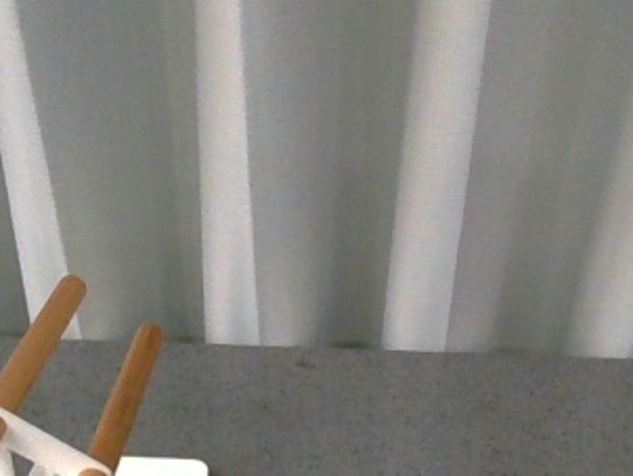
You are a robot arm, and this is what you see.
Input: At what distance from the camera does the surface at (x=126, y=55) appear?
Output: Approx. 59.9 centimetres.
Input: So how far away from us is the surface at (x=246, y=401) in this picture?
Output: Approx. 59.9 centimetres.
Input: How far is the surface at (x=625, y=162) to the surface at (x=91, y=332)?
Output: Approx. 42.7 centimetres.
